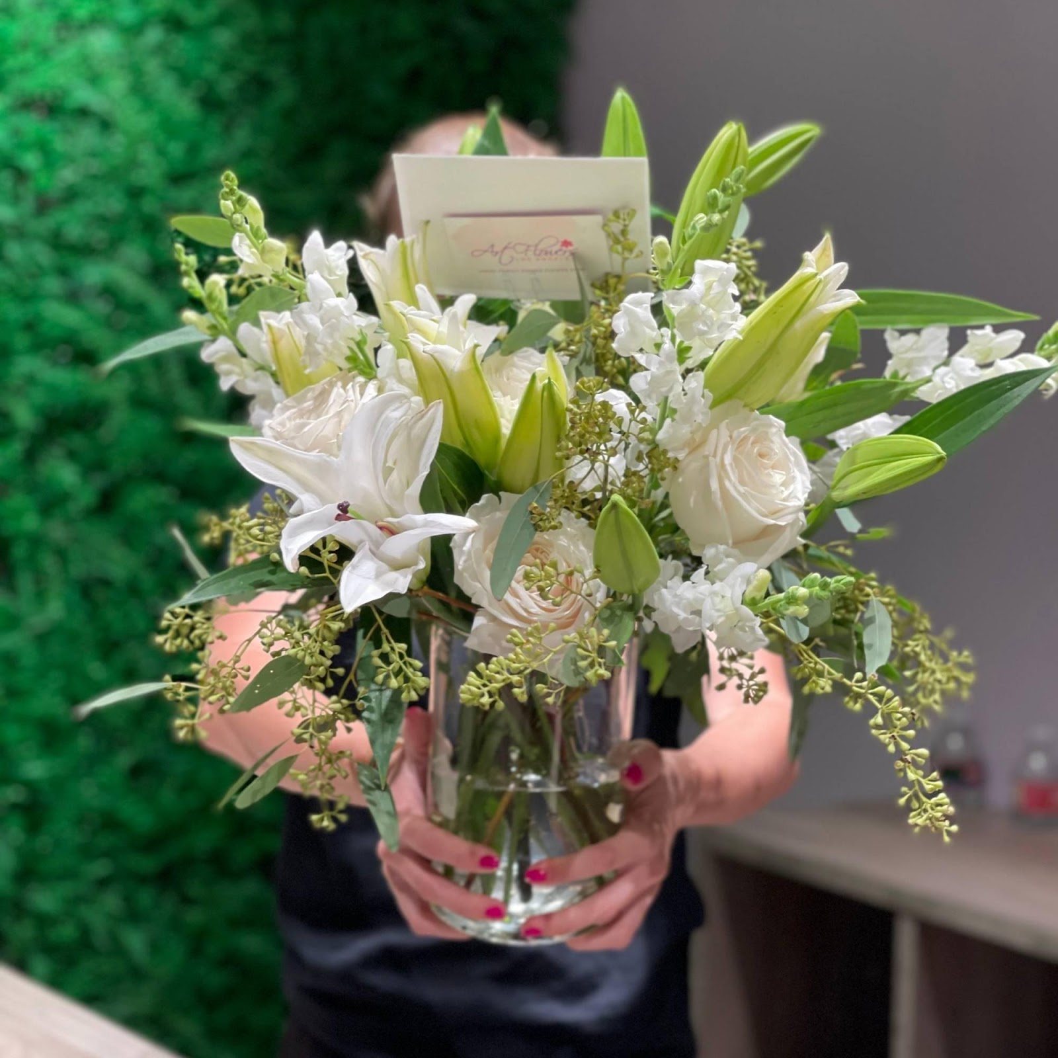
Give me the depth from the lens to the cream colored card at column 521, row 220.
1.15 m
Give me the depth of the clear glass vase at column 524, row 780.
1.25 m
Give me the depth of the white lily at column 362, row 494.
1.04 m
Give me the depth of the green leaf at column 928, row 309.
1.18 m
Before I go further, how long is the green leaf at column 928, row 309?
0.12 m
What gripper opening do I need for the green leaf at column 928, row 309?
0.02 m
